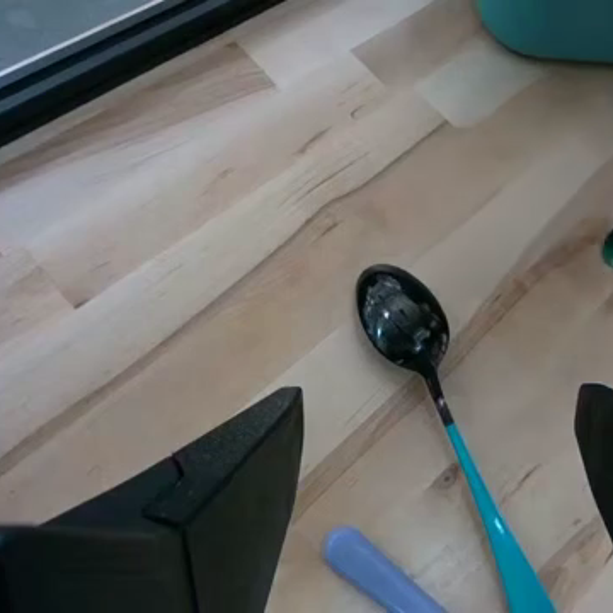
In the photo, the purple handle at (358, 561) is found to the left of the gripper.
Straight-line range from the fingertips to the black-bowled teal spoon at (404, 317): 17 cm.
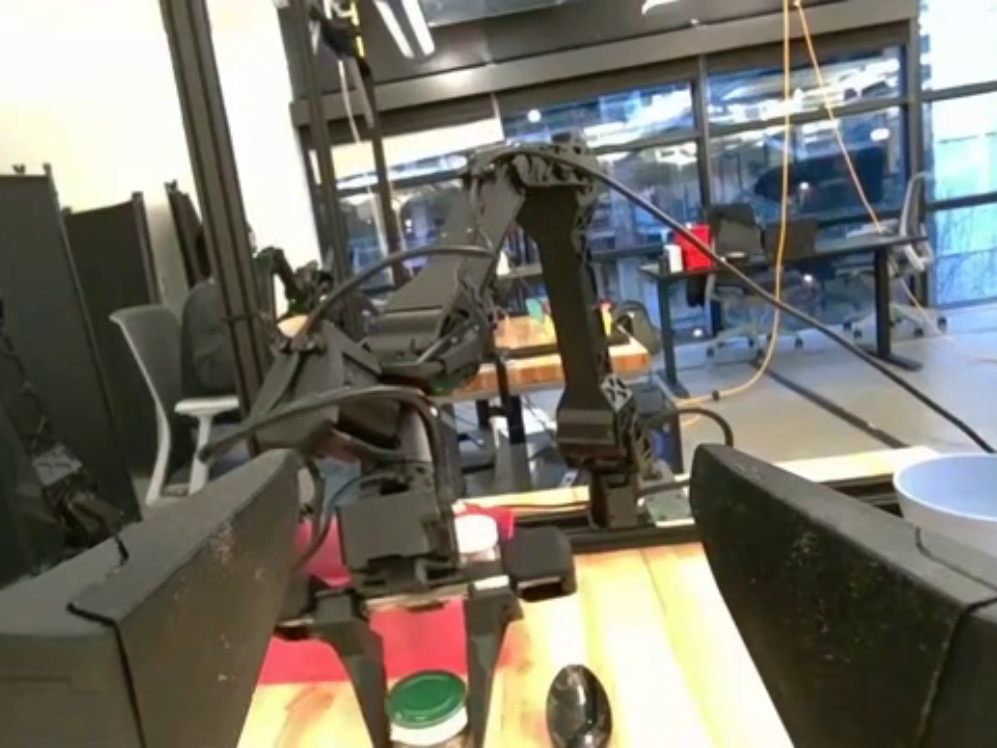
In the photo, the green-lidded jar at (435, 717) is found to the left of the gripper.
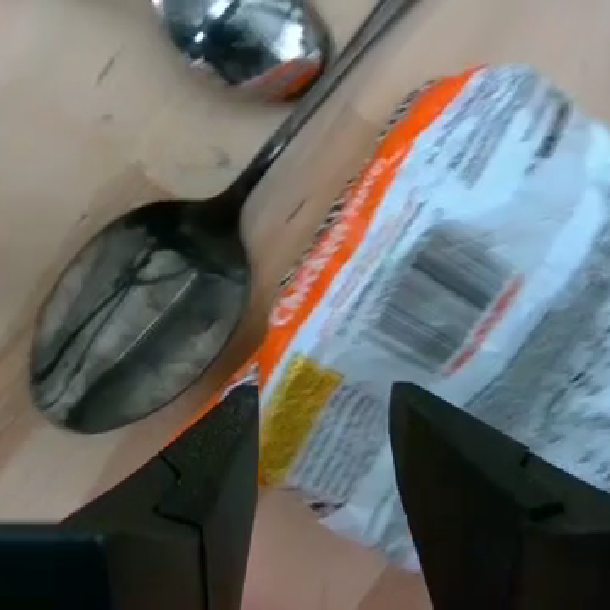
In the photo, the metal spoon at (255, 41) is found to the left of the gripper.
